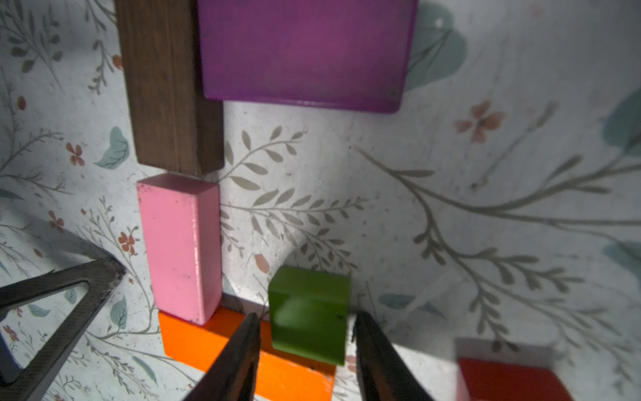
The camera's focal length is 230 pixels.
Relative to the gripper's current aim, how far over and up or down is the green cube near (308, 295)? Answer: 0.001 meters to the left and 0.022 meters up.
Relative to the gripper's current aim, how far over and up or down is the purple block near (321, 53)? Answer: 0.002 meters to the right and 0.093 meters up.
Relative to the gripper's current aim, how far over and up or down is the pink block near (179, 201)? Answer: 0.051 meters to the left and 0.048 meters up.
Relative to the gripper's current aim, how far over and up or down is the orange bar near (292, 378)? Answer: 0.008 meters to the left and 0.020 meters down.
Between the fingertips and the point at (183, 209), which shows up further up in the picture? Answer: The point at (183, 209) is further up in the picture.
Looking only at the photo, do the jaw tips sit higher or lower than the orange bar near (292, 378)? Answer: In the photo, the jaw tips appear higher than the orange bar near (292, 378).
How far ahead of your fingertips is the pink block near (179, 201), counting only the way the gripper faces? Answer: The pink block near (179, 201) is 0.013 meters ahead.
